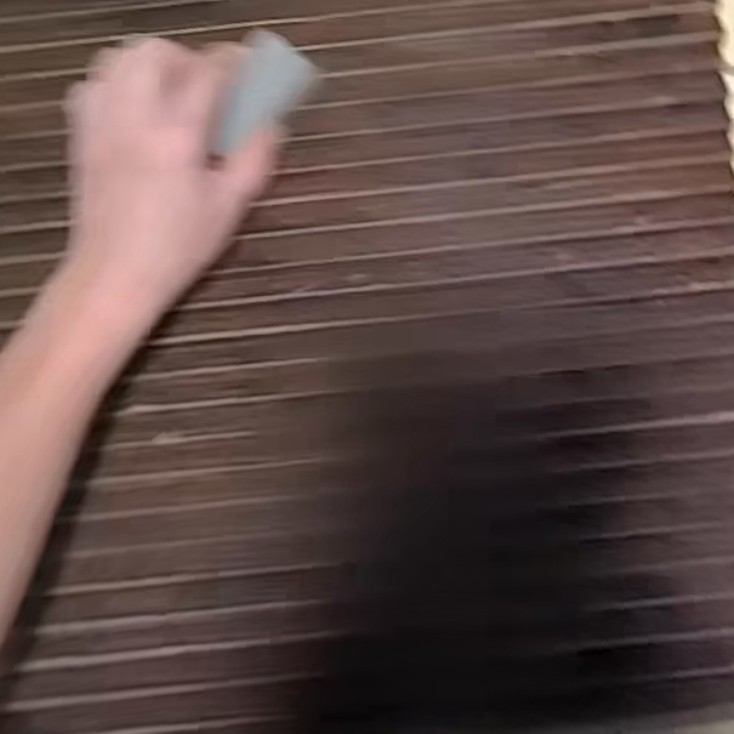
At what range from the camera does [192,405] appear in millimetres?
461

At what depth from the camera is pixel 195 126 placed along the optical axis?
38.9 centimetres

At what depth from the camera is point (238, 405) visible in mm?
463

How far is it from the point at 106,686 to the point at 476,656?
0.19 m

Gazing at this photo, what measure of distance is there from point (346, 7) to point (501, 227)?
0.15 m

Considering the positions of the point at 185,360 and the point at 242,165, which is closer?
the point at 242,165

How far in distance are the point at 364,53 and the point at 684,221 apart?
200 millimetres

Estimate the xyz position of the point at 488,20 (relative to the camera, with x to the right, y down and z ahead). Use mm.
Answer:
(68, -197, 429)

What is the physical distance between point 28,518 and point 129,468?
8.8 cm

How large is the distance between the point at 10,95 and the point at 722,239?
0.41 meters

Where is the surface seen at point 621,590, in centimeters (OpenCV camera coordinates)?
(13.9, 11.5, 46.2)

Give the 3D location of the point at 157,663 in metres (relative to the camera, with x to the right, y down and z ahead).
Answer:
(-0.106, 0.145, 0.477)

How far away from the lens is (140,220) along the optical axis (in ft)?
1.25

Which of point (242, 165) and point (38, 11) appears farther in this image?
point (38, 11)

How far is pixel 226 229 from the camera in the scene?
1.352 feet

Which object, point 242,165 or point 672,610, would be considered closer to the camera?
point 242,165

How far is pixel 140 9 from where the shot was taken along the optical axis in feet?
1.48

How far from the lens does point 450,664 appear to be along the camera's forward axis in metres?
0.48

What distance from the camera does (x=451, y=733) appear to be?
18.92 inches

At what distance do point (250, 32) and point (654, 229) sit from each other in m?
0.24

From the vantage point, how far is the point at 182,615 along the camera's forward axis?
0.47m
